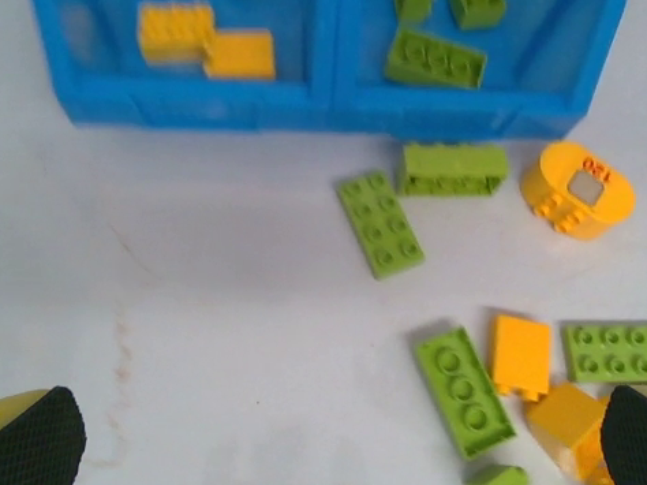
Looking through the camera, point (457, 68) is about 35.7cm away.
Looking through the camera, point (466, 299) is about 32.4cm away.
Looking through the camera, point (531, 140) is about 36.7cm away.
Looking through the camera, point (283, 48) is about 37.2cm away.
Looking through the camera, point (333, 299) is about 31.8cm away.
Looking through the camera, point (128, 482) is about 27.7cm away.
